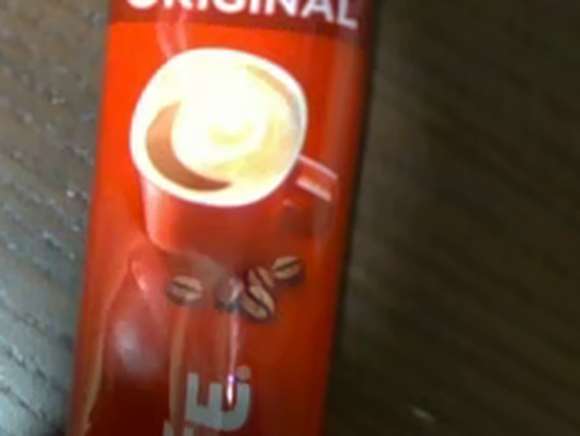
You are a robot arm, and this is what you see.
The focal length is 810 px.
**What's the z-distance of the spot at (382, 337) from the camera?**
About 10.0 cm.

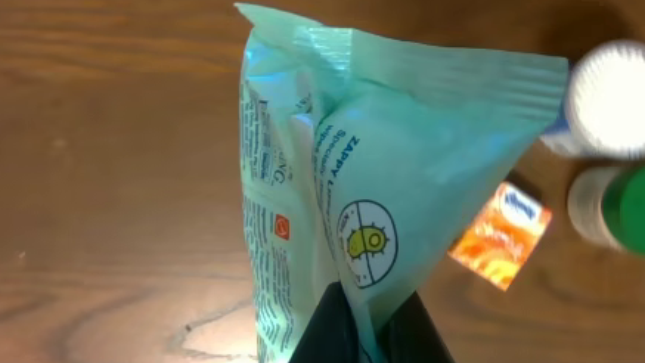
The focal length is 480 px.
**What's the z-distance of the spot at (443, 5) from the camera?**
About 40.1 cm.

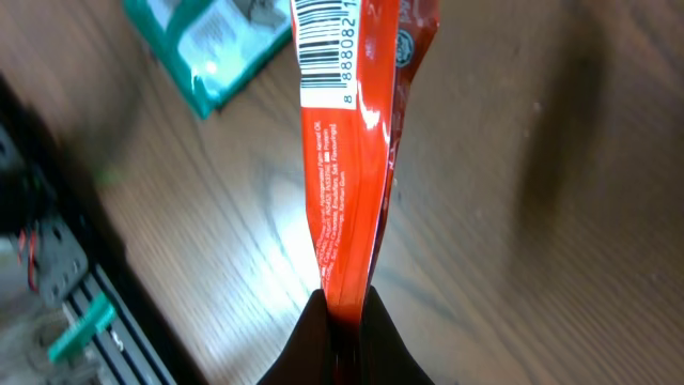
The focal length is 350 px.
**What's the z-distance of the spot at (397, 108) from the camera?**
About 6.5 cm.

